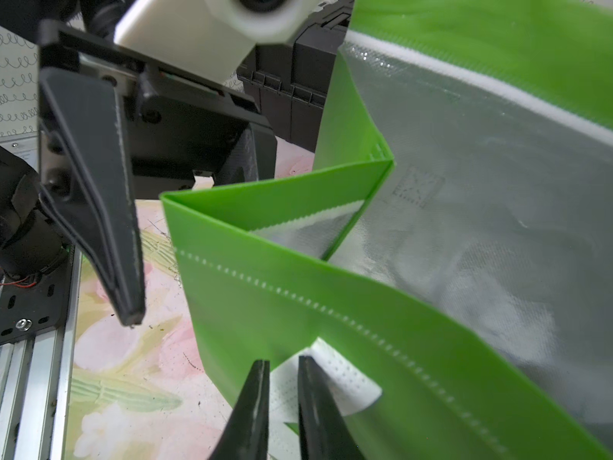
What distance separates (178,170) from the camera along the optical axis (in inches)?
5.71

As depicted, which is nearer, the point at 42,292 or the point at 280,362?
the point at 280,362

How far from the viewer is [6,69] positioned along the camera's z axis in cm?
37.8

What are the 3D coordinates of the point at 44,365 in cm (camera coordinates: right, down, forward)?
(-28.5, 13.7, 25.4)

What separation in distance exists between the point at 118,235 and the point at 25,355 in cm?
33.3

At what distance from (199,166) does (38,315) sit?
303 millimetres

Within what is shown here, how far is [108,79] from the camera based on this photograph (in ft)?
0.325

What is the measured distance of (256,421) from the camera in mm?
67

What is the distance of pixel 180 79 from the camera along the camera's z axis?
116 millimetres

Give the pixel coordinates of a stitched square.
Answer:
[416,186]

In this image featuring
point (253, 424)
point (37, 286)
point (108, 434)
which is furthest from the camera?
point (37, 286)

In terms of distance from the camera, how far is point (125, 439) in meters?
0.232

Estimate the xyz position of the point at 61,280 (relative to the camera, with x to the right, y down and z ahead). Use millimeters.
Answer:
(-310, 59, 296)

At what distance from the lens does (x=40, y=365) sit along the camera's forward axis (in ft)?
0.831

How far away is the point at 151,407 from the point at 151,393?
12mm

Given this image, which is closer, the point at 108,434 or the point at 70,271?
the point at 108,434

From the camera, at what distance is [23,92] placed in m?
0.407

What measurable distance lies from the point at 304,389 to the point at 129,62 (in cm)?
13.9
